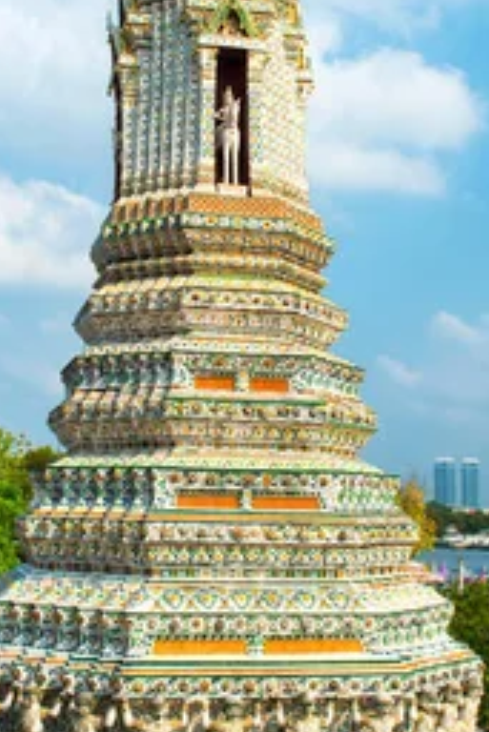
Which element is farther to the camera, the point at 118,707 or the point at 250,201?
the point at 250,201

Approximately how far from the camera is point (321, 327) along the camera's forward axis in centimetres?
1941

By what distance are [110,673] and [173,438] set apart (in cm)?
308

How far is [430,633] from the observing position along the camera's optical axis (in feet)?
57.3

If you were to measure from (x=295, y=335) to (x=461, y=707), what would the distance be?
201 inches

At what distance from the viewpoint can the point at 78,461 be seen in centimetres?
1741

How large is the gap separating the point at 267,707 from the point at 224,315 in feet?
17.0

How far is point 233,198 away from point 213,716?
7157 mm

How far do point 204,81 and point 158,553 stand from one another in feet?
23.1

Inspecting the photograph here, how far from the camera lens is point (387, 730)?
15687 mm

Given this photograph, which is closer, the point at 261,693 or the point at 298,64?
the point at 261,693

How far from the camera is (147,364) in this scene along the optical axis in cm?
1789

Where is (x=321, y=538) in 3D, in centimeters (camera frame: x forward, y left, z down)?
(1645, -89, 199)

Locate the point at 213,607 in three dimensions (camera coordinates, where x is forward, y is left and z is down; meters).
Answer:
(15.74, 0.35, 2.66)

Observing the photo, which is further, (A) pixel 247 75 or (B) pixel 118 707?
(A) pixel 247 75

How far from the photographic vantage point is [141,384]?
58.5 ft

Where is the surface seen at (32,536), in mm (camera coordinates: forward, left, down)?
(17241, 2592, 2070)

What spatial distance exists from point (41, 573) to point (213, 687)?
9.73ft

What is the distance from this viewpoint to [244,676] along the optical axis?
15.4 m

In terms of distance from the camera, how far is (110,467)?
55.5 feet

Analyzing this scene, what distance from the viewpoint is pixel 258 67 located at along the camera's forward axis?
19748mm
